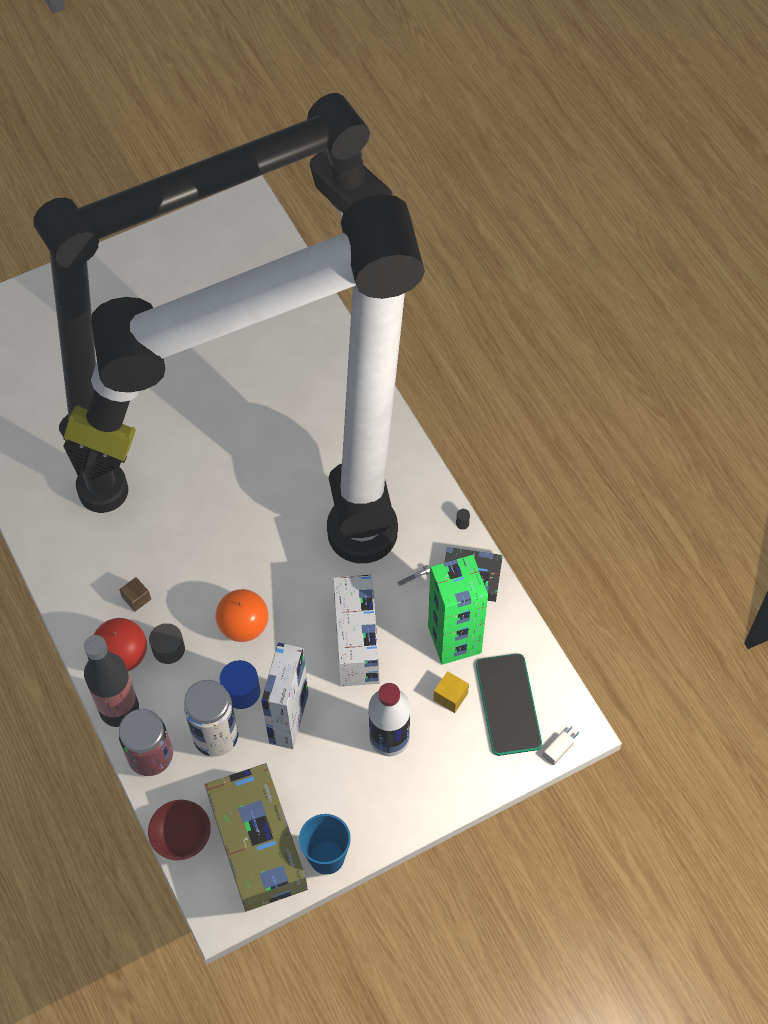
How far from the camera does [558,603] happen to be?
326.8 cm

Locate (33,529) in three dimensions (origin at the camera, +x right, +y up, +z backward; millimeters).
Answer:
(-551, -27, -2657)

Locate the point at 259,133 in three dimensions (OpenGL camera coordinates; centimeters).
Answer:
(-28.2, 85.7, -382.9)

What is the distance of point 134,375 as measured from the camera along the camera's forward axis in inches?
84.99

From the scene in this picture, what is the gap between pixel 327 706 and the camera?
251.3cm

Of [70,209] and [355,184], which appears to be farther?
[355,184]

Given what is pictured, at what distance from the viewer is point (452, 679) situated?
2.49 m

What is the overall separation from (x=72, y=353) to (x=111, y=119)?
5.513 feet

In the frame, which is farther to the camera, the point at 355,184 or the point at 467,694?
the point at 467,694

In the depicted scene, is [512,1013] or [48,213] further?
[512,1013]

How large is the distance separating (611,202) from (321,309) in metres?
1.12

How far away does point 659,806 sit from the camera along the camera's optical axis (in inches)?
121.00

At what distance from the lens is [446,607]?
2365 mm

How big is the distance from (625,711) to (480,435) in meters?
0.65

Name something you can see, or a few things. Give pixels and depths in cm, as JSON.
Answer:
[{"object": "cup", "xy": [325, 842], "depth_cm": 241.0}, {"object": "block", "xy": [451, 692], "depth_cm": 248.2}]

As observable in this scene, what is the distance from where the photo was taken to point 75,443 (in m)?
2.29

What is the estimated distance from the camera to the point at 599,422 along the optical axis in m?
3.46

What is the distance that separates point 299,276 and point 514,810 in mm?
1370
